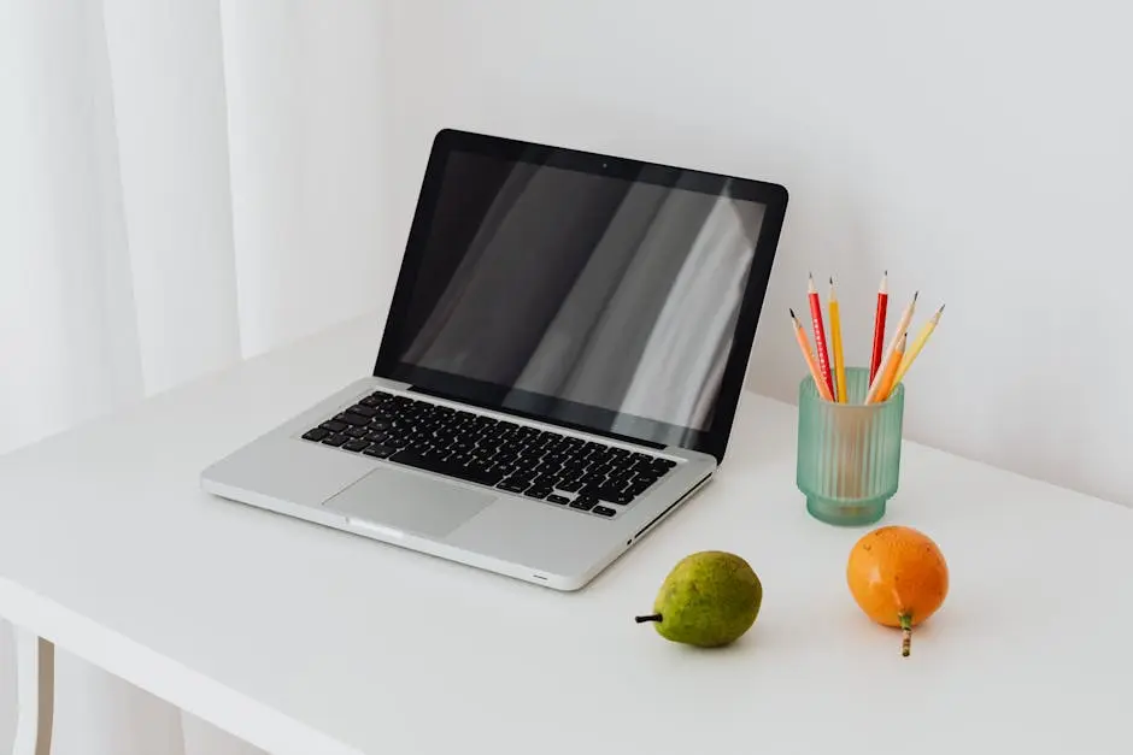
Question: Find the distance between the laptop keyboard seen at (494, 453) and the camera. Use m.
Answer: The depth is 1.761m.

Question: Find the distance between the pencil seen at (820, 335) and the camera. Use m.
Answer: The depth is 1.697m.

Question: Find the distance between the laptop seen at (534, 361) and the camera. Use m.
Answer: The depth is 1.861m.

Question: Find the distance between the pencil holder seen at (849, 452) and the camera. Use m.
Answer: The depth is 1.665m.

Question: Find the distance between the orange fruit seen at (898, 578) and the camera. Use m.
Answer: The depth is 1.515m.

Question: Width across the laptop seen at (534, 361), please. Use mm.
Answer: Best guess: 318mm.

